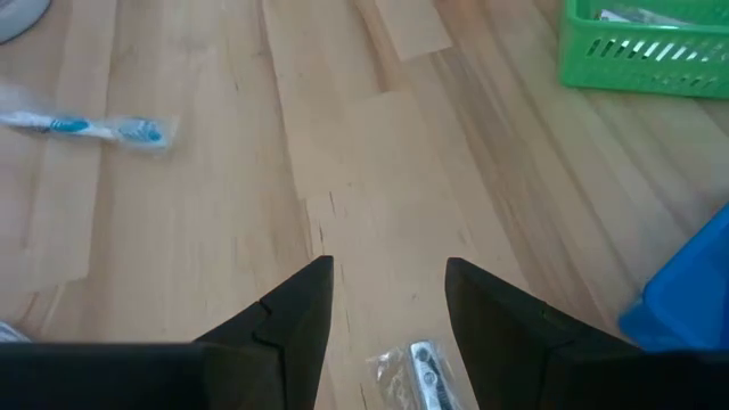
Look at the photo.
Prompt: Looking at the image, is the blue basket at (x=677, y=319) situated on the gripper's left or right?
Response: right

Prompt: How far ahead, along the approach direction, is the blue basket from the gripper fingers in cm? Leave out the unit.
Response: 1.0

